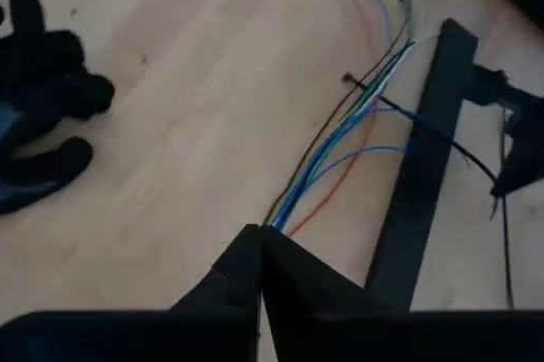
In the robot's wrist image, does the tool tip move up or down to aim at the glove seen at (16, 83)?
(A) down
(B) up

(B) up

How far do I need to slide sideways to line up with the glove seen at (16, 83)?
(A) 6.0 inches to the right
(B) 6.0 inches to the left

(B) 6.0 inches to the left

Should the end effector go left or right so it's aligned with the wide black bar seen at (407, 226)?
(A) left
(B) right

(B) right

How far ahead, along the approach direction, is the wide black bar seen at (407, 226) from the gripper fingers?
(A) 17.2 inches
(B) 2.0 inches
(C) 8.5 inches
(D) 4.2 inches

(C) 8.5 inches

